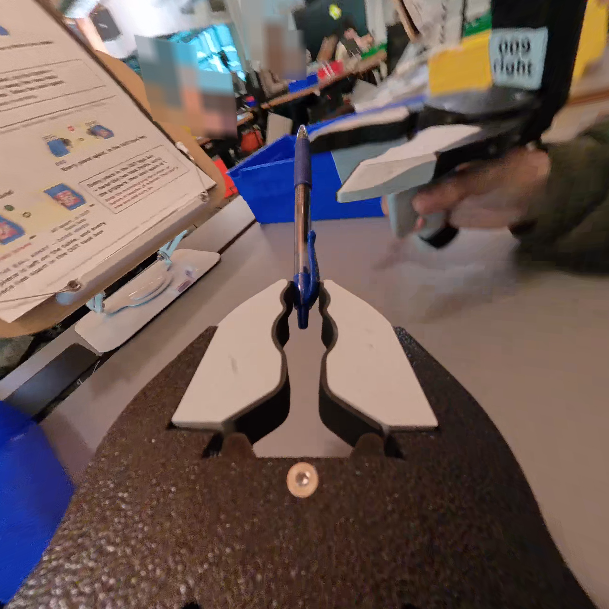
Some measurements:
**Question:** Judging from the image, how far is the surface at (369,156) from the surface at (437,135)? Tell me briefly.
**Answer:** Taking depth into account, the surface at (369,156) and the surface at (437,135) are 70 mm apart.

**Question:** does the surface at (437,135) exceed 90 mm in distance from the camera
**Answer:** Yep.

**Question:** The surface at (220,405) closer than 29 mm to the lens?
**Answer:** Nope.

